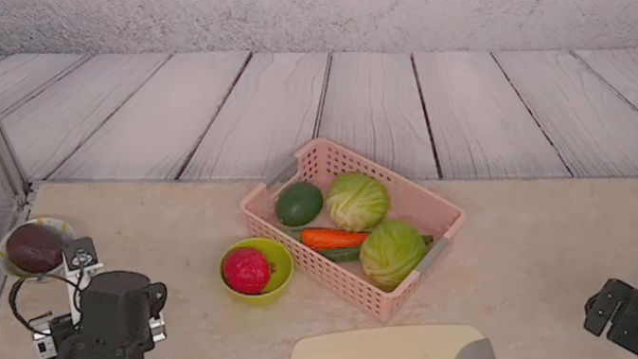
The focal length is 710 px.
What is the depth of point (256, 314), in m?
1.062
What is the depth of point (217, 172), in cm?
125.9
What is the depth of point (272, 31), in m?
1.056
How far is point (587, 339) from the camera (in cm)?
103.3
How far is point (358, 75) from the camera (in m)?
1.112
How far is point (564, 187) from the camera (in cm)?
124.0
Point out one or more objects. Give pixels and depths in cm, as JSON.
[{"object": "dark brown fruit", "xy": [33, 248], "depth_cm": 106.5}, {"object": "dark green avocado", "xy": [298, 205], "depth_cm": 114.5}, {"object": "orange carrot", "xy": [314, 238], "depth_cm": 111.2}, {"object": "pink perforated plastic basket", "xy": [343, 286], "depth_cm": 104.9}]
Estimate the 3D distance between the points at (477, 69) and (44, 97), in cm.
68.1
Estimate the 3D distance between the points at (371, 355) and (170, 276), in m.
0.342
